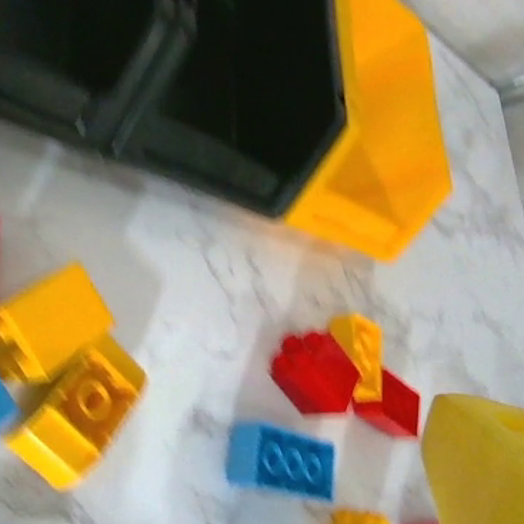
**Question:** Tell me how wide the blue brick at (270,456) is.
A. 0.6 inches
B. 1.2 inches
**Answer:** B

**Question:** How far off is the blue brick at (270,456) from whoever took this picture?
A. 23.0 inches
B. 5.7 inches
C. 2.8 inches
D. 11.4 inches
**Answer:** D

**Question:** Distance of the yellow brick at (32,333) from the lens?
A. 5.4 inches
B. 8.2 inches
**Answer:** B

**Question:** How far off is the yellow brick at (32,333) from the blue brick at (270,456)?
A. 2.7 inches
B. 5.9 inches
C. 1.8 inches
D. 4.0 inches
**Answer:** B

